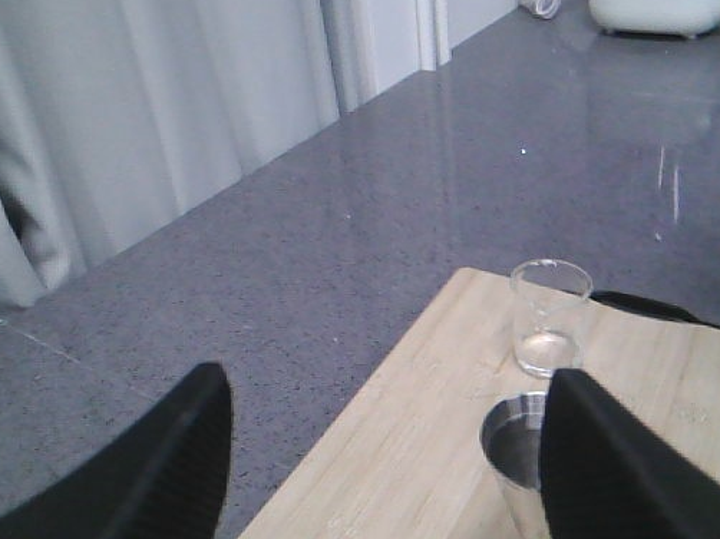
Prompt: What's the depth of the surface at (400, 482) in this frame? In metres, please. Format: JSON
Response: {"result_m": 0.403}

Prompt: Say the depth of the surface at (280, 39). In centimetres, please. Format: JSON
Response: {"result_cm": 78.6}

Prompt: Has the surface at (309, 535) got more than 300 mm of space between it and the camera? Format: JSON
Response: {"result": true}

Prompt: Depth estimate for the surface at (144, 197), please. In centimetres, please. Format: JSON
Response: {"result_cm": 71.3}

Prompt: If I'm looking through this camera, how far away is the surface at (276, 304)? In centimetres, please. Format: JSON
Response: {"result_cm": 58.8}

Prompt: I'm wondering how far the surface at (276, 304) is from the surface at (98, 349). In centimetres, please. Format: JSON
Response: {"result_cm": 13.8}

